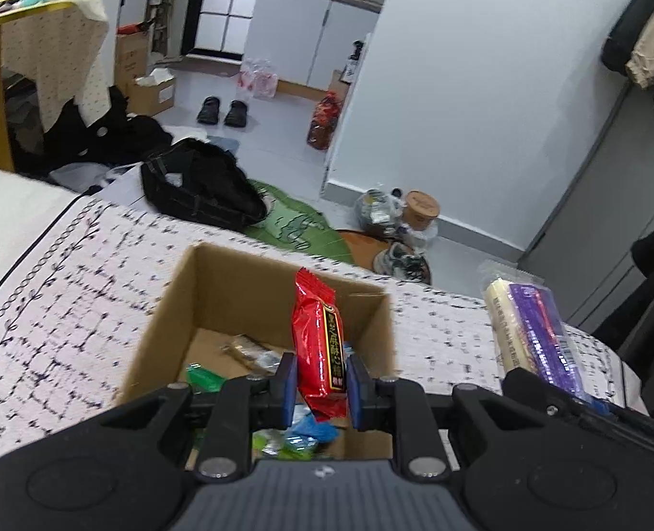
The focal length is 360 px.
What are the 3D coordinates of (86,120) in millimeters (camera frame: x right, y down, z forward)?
(-642, -398, 743)

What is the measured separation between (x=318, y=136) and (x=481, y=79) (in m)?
0.819

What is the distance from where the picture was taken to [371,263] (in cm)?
114.9

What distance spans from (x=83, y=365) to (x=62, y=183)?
0.994 metres

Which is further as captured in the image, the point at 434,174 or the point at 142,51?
the point at 142,51

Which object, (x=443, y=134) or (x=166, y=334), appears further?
(x=443, y=134)

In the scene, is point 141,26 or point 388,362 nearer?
point 388,362

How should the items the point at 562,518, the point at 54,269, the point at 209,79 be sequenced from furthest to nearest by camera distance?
the point at 209,79 → the point at 54,269 → the point at 562,518

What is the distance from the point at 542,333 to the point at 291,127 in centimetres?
181.2

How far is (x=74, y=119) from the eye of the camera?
2.916 ft

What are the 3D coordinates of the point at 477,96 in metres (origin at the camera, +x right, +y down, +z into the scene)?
(0.517, -0.586, 1.059)

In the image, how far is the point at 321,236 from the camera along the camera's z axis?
1191mm

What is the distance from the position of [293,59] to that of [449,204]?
59.18 inches

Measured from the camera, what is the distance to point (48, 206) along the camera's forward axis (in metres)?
0.354

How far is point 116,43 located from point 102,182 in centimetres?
85.8

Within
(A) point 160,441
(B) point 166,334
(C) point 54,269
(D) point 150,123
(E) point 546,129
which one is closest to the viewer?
(A) point 160,441

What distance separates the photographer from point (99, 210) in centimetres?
37.3

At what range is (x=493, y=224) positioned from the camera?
137.2 centimetres

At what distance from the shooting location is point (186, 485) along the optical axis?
0.052m

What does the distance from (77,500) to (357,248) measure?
3.827 feet

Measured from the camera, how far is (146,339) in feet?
0.614

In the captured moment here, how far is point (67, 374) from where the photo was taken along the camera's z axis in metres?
0.232

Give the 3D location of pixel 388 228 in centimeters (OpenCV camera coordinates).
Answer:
(21.3, -13.0, 121.9)
